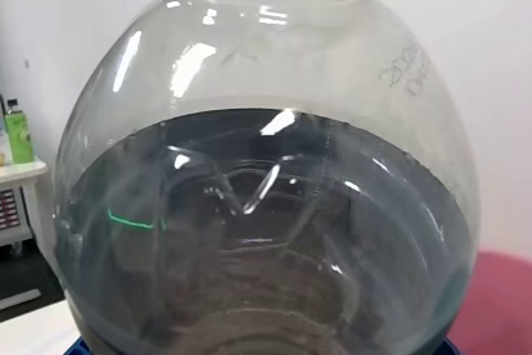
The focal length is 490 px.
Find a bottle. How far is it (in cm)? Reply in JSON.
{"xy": [18, 130], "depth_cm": 156.3}
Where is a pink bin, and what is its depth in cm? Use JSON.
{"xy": [511, 324], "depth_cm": 40.6}
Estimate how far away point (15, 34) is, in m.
2.180
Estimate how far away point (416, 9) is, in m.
0.447
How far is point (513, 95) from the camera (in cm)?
38.9
